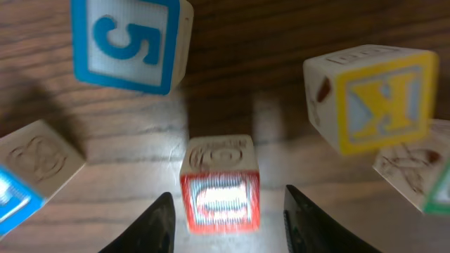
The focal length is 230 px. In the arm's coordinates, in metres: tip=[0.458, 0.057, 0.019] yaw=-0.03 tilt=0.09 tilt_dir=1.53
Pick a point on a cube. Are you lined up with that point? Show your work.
Cube: at (370, 81)
Spot straight below the gripper: (222, 209)
Error right in the image ≈ 0.045 m
Error up in the image ≈ 0.054 m
Image right, in the arm's axes = (cos(yaw), sin(yaw)) = (cos(-0.03), sin(-0.03)) = (1.000, -0.030)
Image up, in the arm's axes = (-sin(yaw), cos(yaw)) = (0.030, 1.000)
Move = error right × image right + error up × image up = 0.045 × (1.000, -0.030) + 0.054 × (0.030, 1.000) = (0.047, 0.053) m
New position = tip + move = (0.458, 0.057) + (0.047, 0.053) = (0.505, 0.110) m
Distance to move = √(0.047² + 0.053²) = 0.071 m
Lined up (within 0.02 m)? 0.071 ≥ 0.02, so no
